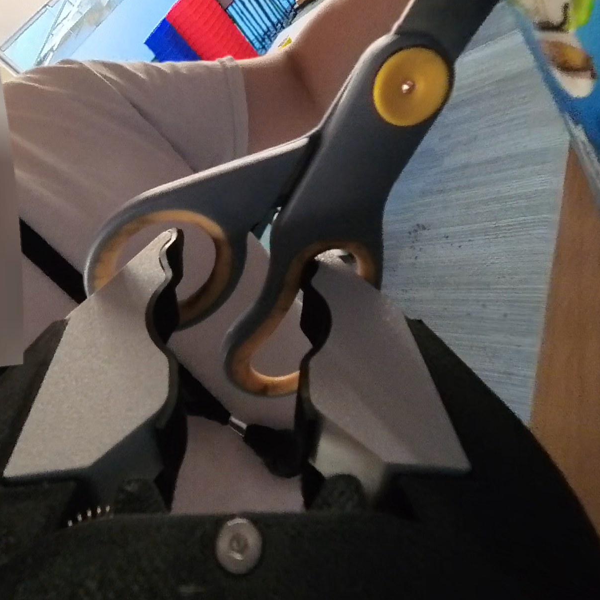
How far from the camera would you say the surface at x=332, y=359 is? 8.5 cm
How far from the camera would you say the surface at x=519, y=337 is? 141.1 cm
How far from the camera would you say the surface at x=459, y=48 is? 8.8 cm
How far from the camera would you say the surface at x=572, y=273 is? 17.7 cm
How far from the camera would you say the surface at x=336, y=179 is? 9.8 cm
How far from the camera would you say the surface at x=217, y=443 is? 28.6 cm
